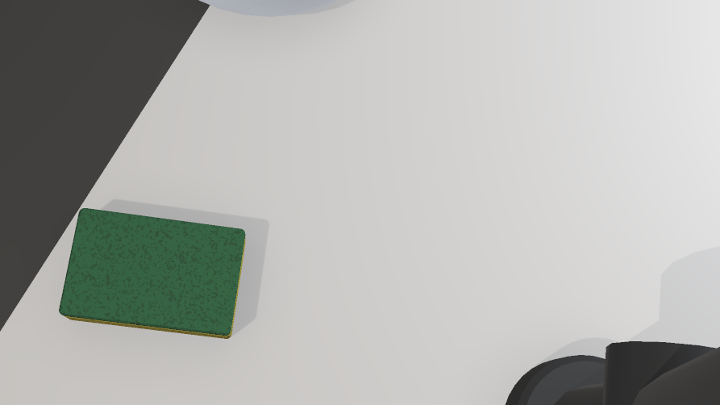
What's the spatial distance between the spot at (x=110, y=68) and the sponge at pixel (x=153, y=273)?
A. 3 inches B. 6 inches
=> B
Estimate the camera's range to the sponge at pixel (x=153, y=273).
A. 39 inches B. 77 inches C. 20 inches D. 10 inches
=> C
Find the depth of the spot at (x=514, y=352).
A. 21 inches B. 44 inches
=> A
